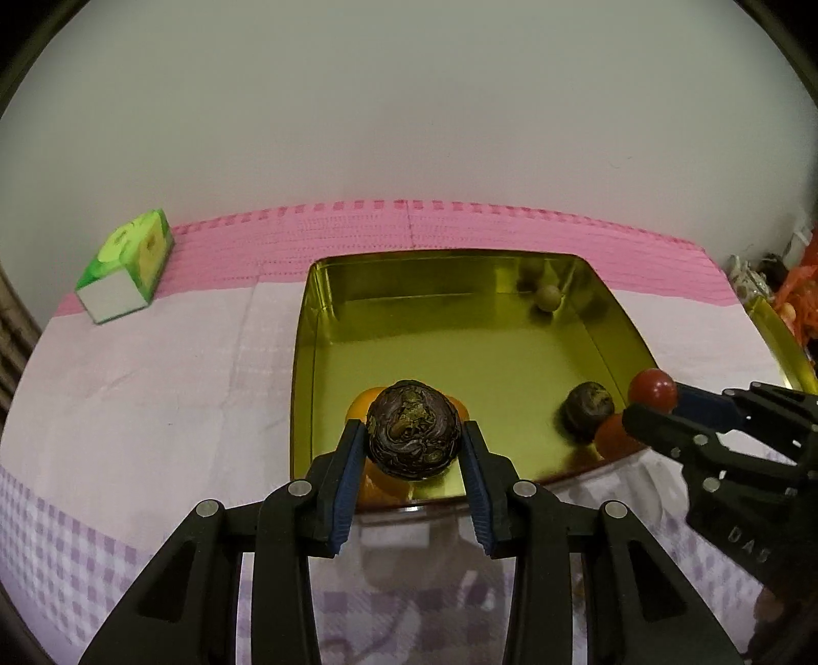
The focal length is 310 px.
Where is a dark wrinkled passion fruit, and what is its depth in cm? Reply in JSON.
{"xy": [413, 435], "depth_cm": 10.6}
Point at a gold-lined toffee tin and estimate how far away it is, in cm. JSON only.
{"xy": [327, 328], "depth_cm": 24.4}
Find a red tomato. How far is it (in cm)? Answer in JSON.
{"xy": [611, 435], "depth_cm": 15.5}
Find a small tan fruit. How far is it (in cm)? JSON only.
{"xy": [548, 297], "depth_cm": 25.4}
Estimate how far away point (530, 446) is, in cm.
19.0
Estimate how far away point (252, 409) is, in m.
0.196
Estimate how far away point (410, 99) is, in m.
0.280
